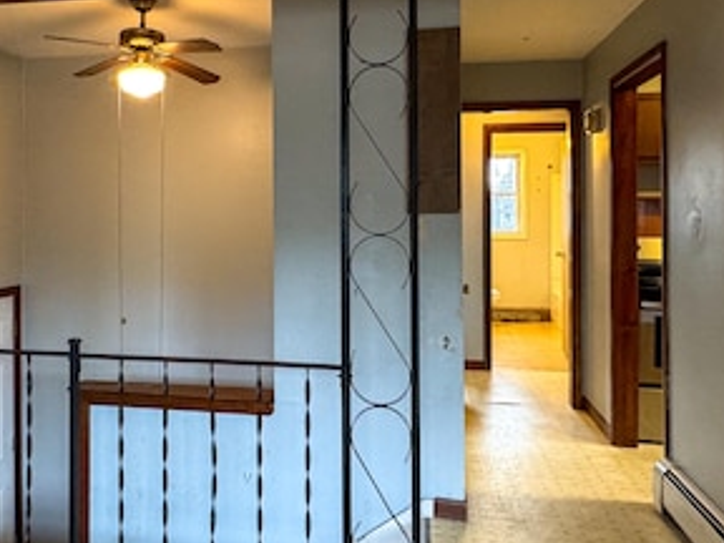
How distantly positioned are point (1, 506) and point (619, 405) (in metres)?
3.70

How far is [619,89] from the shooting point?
4.51 metres

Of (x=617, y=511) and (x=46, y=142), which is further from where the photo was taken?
(x=46, y=142)

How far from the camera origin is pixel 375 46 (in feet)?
10.9

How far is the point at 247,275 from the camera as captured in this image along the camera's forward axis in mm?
5280

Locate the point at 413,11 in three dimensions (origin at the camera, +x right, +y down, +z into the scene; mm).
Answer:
(131, -698, 2207)

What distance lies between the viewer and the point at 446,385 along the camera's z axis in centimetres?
350

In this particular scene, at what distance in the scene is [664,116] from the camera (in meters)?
3.81

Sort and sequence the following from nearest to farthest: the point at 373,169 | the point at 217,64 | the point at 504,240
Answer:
the point at 373,169
the point at 217,64
the point at 504,240

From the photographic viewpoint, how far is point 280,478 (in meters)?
3.79

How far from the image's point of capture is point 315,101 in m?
3.55

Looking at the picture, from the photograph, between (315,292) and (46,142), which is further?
(46,142)

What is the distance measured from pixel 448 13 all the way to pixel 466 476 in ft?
6.82

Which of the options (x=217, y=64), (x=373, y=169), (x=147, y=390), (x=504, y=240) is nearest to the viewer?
(x=373, y=169)

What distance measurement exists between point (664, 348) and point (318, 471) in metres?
1.61

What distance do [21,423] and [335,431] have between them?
2.64 metres

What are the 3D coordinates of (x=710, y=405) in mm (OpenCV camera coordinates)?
(1223, 467, 3323)

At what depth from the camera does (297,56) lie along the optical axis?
11.6 ft

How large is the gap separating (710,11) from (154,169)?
3.36 metres

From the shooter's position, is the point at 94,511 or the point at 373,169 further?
the point at 94,511

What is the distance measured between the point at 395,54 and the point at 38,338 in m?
3.38

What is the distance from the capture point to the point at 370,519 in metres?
3.56

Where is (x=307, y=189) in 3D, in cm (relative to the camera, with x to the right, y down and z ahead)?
(-24, -36, 355)
